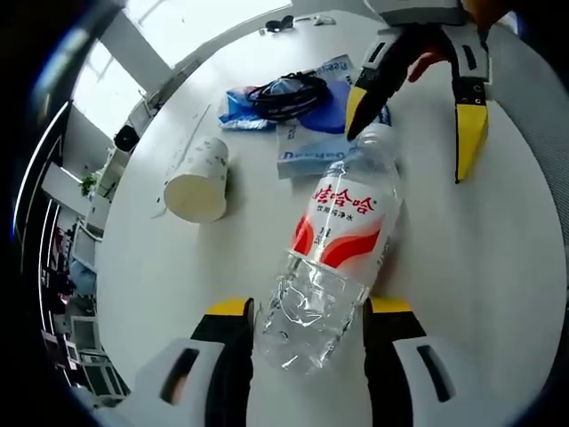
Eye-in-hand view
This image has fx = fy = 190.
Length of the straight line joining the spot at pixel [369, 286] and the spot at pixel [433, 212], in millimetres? 91mm.
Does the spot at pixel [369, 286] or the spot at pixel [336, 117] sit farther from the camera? The spot at pixel [336, 117].
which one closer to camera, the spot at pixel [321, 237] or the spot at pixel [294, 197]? The spot at pixel [321, 237].
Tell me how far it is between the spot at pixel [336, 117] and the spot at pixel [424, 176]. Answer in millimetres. 109mm.
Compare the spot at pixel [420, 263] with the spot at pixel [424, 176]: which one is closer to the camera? The spot at pixel [420, 263].
